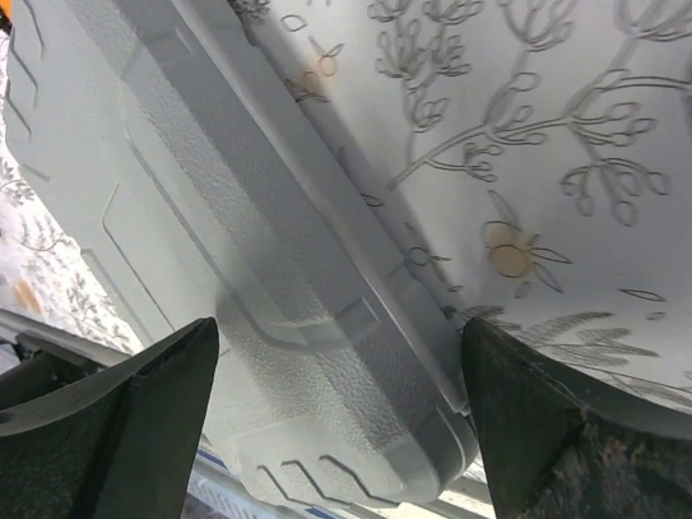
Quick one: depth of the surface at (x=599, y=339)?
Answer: About 13 cm from the camera.
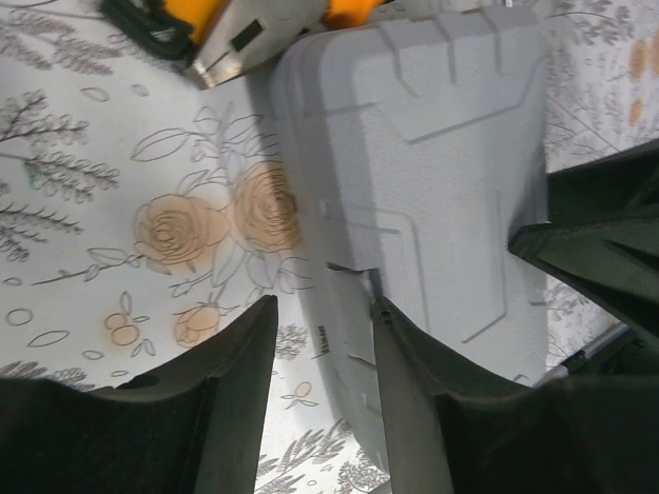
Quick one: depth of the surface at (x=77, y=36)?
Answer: About 12 cm from the camera.
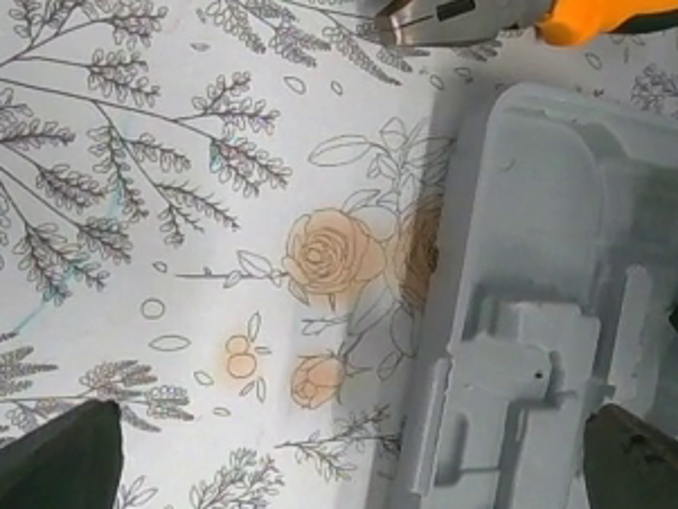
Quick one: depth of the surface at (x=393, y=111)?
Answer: About 27 cm from the camera.
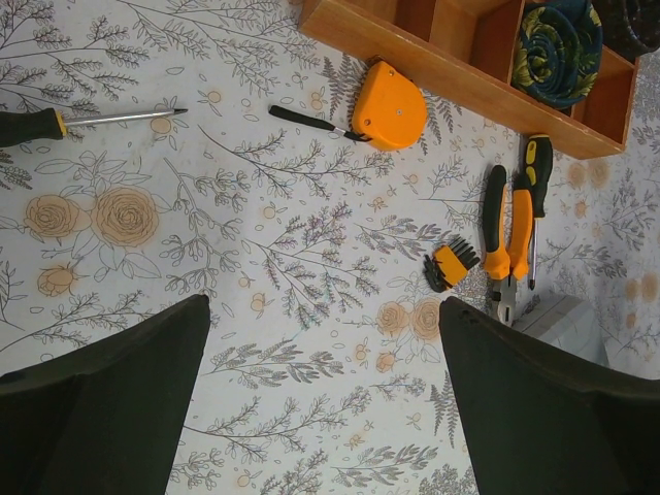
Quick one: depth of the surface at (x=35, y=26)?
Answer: About 24 cm from the camera.
